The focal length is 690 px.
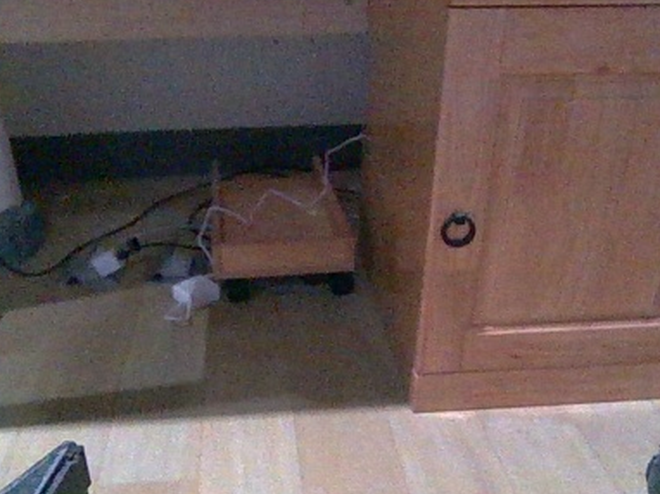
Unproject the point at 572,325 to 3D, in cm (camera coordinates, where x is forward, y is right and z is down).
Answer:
(94.2, 33.1, 10.8)

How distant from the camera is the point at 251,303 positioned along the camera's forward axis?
122.9cm

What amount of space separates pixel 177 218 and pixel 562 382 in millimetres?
931

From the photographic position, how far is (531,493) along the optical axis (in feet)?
2.695

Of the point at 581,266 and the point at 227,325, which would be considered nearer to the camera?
the point at 581,266

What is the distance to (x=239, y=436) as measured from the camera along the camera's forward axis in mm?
912

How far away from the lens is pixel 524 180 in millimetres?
845

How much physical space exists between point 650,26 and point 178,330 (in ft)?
2.626

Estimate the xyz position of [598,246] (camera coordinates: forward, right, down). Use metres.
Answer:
(0.895, 0.343, 0.000)

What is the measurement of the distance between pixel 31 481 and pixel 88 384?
99.7 cm

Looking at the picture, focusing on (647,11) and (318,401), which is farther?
(318,401)

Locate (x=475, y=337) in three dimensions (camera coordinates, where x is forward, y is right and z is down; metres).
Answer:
(0.938, 0.198, 0.124)

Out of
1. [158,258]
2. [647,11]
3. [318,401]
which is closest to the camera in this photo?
[647,11]

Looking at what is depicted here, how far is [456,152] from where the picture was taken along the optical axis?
2.693 feet

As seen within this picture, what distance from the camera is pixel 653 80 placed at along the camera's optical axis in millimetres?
805

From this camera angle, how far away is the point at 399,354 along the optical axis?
103.3 centimetres

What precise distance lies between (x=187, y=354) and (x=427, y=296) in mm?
413

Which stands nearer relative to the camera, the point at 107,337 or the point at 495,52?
the point at 495,52

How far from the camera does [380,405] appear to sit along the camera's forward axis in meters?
0.973

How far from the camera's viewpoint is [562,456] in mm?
875

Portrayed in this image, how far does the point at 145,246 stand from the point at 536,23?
0.929 meters

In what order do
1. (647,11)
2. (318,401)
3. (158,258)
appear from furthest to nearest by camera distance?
(158,258) > (318,401) > (647,11)

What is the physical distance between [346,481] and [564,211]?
0.431 m
